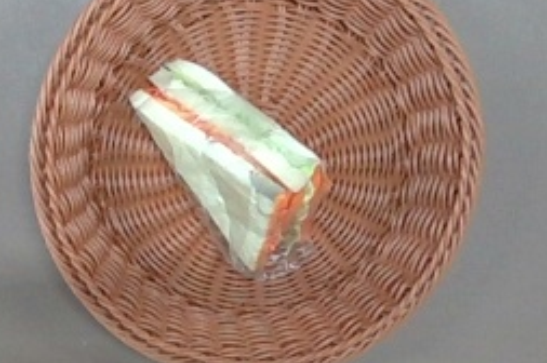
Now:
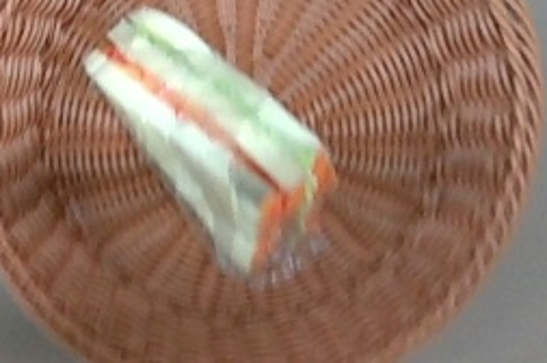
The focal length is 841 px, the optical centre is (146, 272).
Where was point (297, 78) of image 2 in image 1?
[295, 119]
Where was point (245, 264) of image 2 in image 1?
[252, 260]
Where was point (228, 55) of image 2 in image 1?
[243, 97]
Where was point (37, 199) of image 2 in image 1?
[85, 206]
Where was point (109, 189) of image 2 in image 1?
[142, 201]
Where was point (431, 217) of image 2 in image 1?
[396, 233]
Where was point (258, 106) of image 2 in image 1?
[270, 132]
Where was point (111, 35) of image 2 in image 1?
[152, 79]
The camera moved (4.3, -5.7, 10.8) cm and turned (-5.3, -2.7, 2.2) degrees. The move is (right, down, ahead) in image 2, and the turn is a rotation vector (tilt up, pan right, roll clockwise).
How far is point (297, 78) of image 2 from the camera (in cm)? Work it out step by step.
Match in image 1: (295, 119)
Lens distortion: small
With the camera's turn undone = (295, 119) rotated by (5.3, 2.7, -2.2) degrees = (332, 29)
Disparity in y = 29 − 78 = -49 px
Pixels from centre = 29 − 272 = -243 px
Depth = (focal length × move down − pixels from centre × move ahead) / disparity = (841 × (-5.7) − (-243) × 10.8) / (-49) = (-4793.7 − (-2624.4)) / (-49) = -2169.3 / (-49) = 44.3 cm
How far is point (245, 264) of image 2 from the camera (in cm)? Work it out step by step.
Match in image 1: (252, 260)
Lens distortion: small
With the camera's turn undone = (252, 260) rotated by (5.3, 2.7, -2.2) degrees = (291, 177)
Disparity in y = 177 − 264 = -87 px
Pixels from centre = 177 − 272 = -95 px
Depth = (focal length × move down − pixels from centre × move ahead) / disparity = (841 × (-5.7) − (-95) × 10.8) / (-87) = (-4793.7 − (-1026)) / (-87) = -3767.7 / (-87) = 43.3 cm
